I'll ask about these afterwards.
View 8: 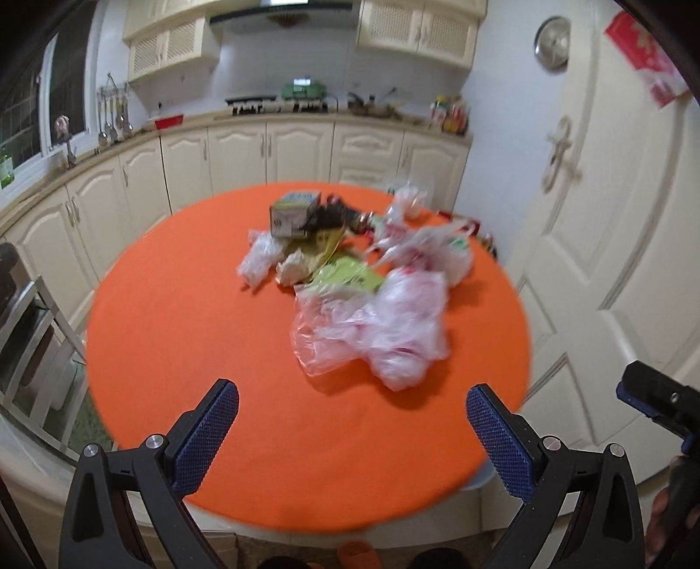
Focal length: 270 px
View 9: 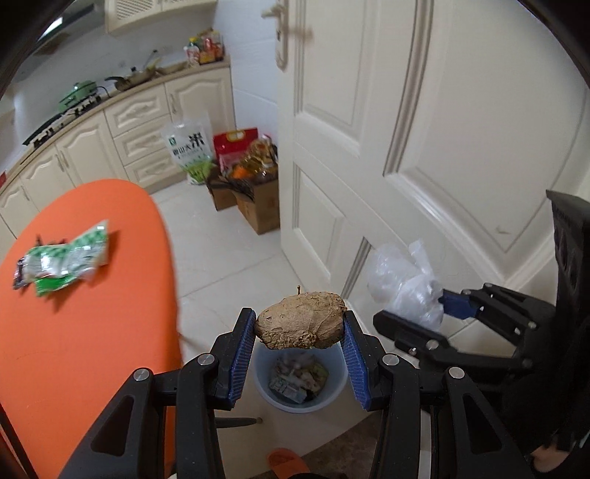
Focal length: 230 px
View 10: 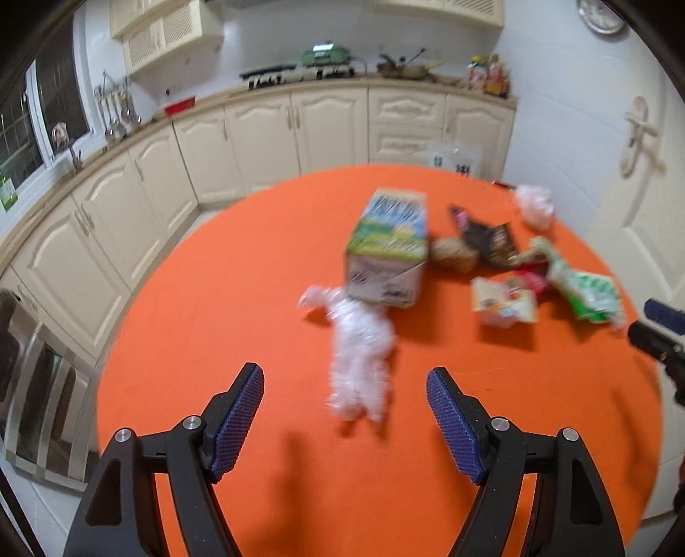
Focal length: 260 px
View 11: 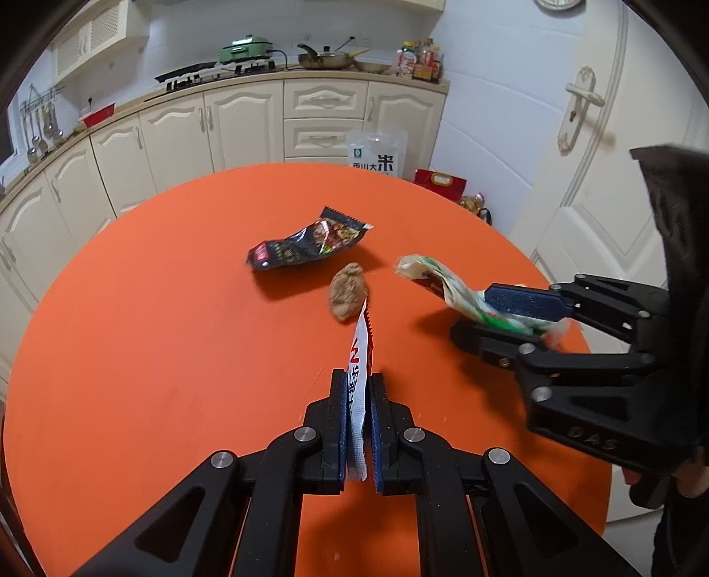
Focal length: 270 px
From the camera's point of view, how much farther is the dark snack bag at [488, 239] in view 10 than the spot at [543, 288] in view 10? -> 2.9 cm.
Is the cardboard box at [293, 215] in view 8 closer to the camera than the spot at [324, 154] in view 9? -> Yes.
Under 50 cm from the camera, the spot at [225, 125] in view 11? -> No.
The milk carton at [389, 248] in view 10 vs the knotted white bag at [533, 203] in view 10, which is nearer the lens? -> The milk carton.
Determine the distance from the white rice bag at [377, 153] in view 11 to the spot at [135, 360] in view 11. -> 140.3 cm.
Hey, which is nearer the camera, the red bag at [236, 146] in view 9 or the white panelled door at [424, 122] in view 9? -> The white panelled door.
